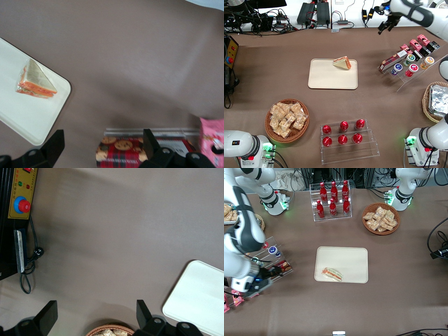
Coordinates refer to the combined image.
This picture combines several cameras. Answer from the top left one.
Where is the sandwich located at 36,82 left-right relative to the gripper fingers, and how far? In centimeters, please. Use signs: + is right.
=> -22.1
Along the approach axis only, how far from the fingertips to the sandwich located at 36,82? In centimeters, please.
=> 25.1
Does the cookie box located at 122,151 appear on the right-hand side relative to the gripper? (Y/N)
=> Y
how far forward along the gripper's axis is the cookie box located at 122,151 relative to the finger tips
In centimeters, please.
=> 15.7
